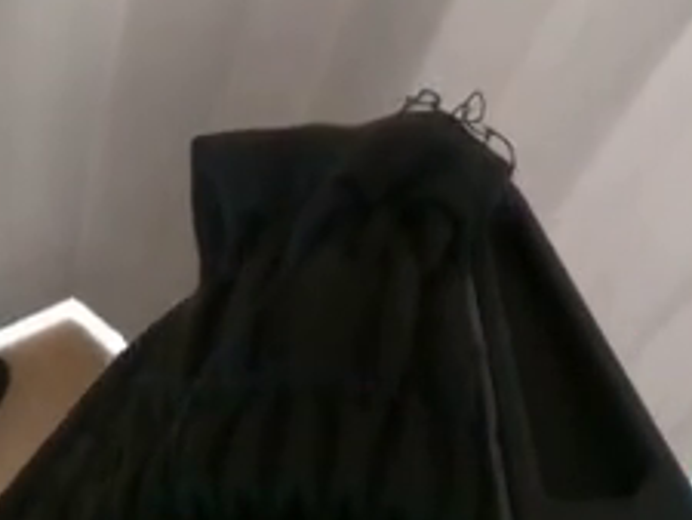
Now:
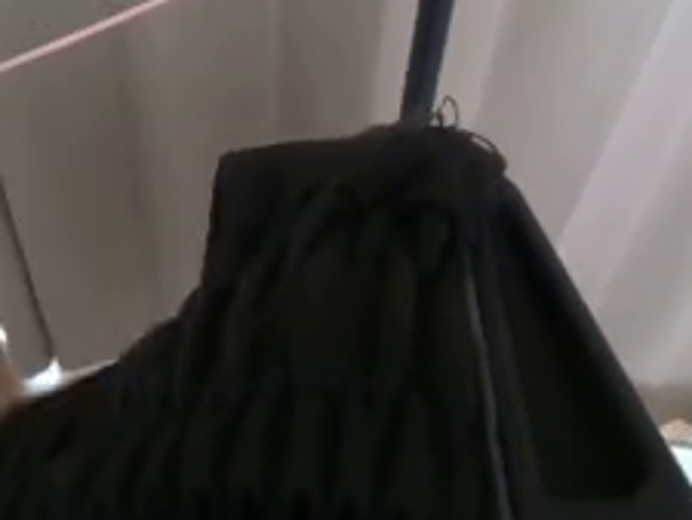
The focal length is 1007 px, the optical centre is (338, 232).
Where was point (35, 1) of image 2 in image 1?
out of view
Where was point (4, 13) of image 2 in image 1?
out of view
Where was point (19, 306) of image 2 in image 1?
out of view
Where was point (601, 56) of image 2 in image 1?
out of view
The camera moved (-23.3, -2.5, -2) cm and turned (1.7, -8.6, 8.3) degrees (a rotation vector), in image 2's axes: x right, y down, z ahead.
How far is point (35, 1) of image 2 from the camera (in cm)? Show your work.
Match in image 1: out of view, so can't triangulate
Depth by eye ~ 94.1 cm
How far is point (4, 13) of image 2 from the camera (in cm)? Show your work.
Match in image 1: out of view, so can't triangulate
Depth by eye ~ 94.0 cm
